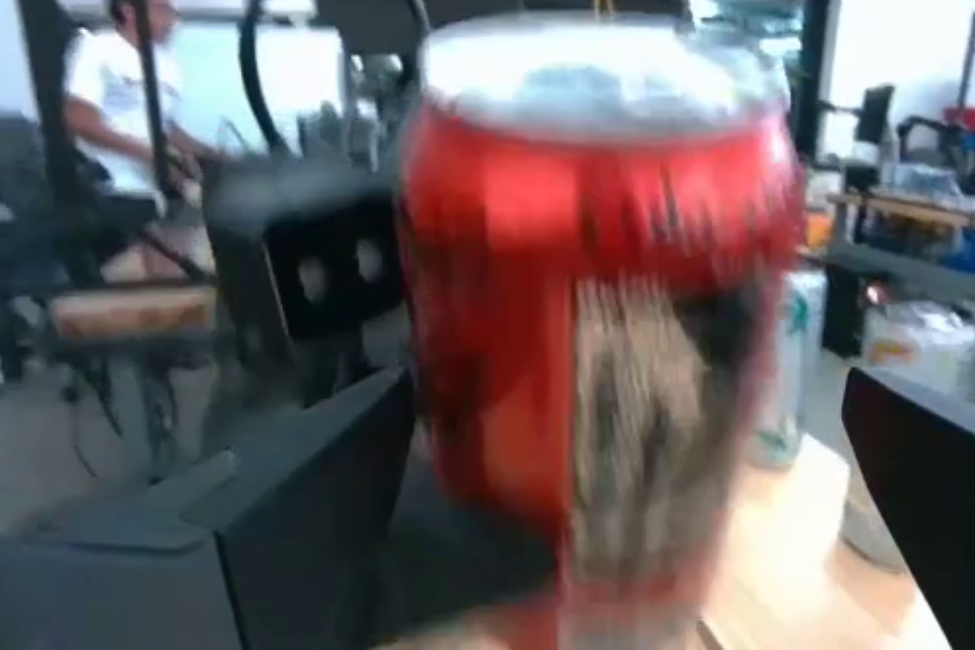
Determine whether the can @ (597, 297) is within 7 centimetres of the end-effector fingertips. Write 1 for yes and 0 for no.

1

